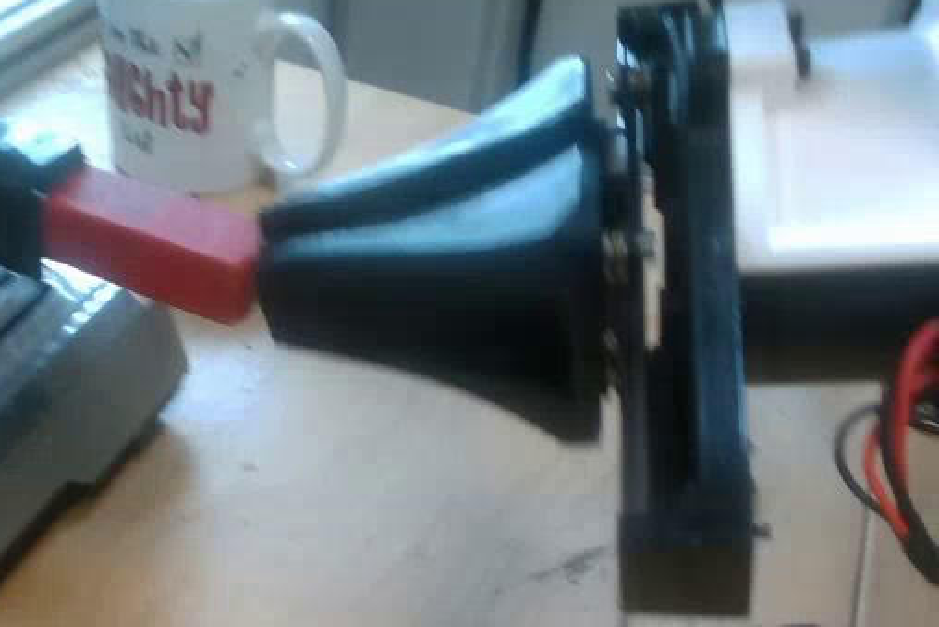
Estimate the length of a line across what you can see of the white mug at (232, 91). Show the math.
True span ≈ 11.1 cm
Opposite edges: (109, 91), (344, 91)
Span in the image = 344 - 109 = 235 px
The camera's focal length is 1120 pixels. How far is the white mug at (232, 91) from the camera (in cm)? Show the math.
Depth = focal length * true span / span in the image = 1120 * 11.1 / 235 = 52.9 cm
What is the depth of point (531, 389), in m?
0.209
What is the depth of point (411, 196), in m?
0.228
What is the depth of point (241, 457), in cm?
41.3
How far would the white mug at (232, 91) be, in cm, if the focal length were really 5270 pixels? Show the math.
Depth = focal length * true span / span in the image = 5270 * 11.1 / 235 = 248.9 cm
